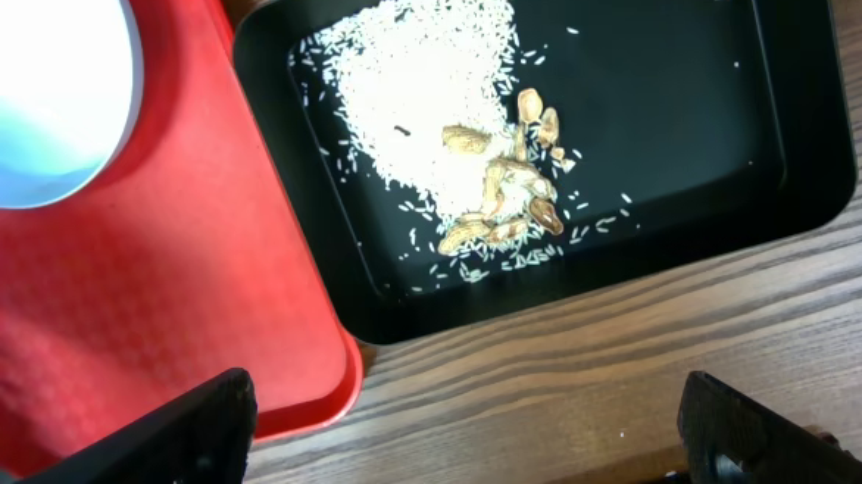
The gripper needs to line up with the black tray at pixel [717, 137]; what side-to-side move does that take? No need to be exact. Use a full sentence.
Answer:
Taken left-right from the claw, the black tray at pixel [717, 137] is located 13 cm right.
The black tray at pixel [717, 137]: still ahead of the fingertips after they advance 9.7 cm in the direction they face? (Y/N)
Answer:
Y.
